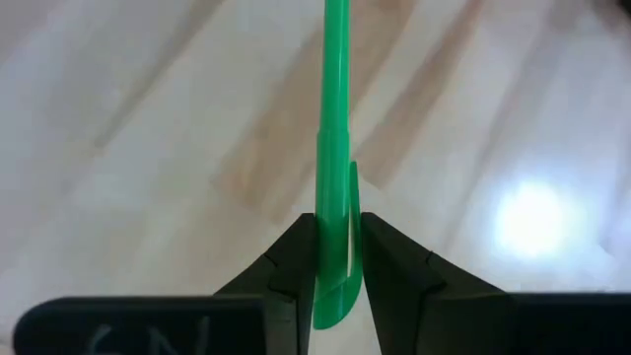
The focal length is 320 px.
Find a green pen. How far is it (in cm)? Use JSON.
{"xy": [340, 274], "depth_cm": 10.1}
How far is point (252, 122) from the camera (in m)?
0.162
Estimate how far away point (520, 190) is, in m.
0.233
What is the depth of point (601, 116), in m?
0.273
